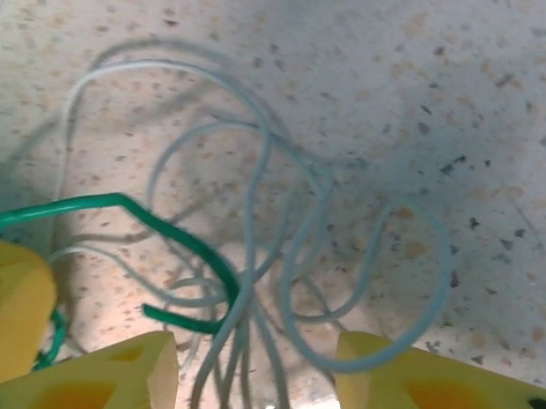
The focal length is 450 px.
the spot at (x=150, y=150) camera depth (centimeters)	12
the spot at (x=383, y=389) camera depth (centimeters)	7
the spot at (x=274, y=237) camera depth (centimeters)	11
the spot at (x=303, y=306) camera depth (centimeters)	11
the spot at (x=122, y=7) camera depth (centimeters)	11
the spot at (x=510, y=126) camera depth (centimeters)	9
